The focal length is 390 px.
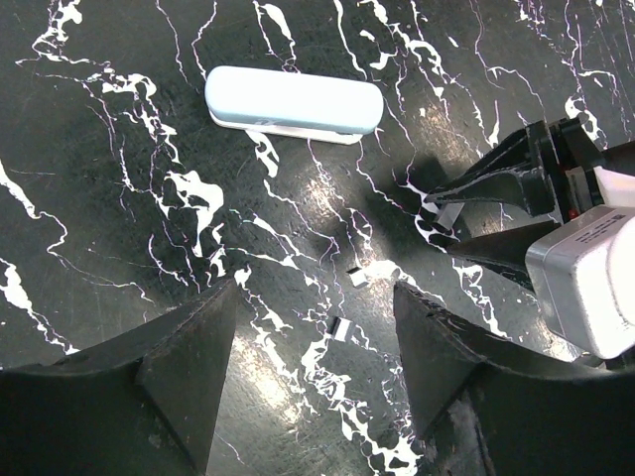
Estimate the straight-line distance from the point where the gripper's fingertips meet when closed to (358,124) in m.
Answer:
0.124

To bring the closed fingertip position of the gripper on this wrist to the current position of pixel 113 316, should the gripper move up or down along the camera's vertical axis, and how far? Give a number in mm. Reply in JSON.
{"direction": "down", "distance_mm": 30}

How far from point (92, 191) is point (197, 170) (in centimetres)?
6.6

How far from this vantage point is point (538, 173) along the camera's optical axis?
176 mm

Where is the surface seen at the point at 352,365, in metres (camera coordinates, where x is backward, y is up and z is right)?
(-0.293, -0.094, 0.026)

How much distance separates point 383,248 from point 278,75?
0.142m

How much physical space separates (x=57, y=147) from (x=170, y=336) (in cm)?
21.0

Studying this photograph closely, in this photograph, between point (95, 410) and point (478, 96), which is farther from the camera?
point (478, 96)

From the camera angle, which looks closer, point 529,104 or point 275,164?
point 275,164

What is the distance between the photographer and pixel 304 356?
28.3 cm

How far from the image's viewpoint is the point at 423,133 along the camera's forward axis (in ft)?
0.958

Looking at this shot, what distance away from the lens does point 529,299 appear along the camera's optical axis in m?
0.327

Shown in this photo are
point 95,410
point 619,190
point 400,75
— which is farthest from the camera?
point 400,75

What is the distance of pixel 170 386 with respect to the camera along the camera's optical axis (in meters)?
0.083

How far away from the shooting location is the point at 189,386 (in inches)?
3.77

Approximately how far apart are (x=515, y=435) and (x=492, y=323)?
0.935ft

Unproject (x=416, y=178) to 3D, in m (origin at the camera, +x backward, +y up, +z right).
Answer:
(-0.293, 0.048, 0.074)

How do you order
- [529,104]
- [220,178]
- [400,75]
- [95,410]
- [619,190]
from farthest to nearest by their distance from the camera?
1. [529,104]
2. [400,75]
3. [220,178]
4. [619,190]
5. [95,410]

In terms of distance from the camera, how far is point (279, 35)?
26.2 centimetres

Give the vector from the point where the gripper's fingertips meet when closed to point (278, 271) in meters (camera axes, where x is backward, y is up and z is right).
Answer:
(-0.125, -0.002, -0.027)

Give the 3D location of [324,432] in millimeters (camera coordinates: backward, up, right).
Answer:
(-292, -145, 5)

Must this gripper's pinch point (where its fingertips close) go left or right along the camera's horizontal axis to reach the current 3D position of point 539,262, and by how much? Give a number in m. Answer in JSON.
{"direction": "right", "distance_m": 0.080}

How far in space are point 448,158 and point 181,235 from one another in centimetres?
20.6

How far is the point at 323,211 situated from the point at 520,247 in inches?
5.15

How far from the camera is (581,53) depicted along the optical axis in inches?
12.61

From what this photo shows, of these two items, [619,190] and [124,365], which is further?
[619,190]

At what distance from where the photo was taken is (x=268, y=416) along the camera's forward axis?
280 millimetres
